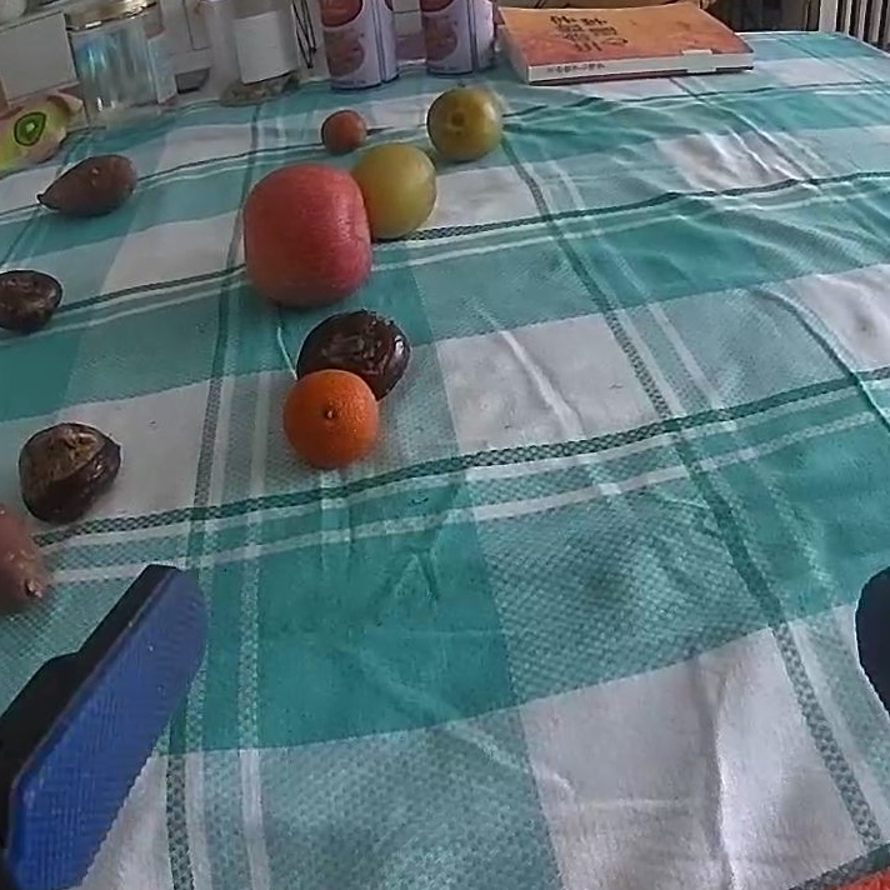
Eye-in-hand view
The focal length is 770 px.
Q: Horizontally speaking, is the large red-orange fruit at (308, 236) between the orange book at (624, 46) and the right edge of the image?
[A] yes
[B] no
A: B
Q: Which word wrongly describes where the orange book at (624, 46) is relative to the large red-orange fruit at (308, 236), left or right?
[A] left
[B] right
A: A
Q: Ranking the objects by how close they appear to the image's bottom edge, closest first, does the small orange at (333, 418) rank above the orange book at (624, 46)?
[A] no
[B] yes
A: B
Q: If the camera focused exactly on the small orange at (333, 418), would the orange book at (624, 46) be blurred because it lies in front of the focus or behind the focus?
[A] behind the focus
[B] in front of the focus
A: A
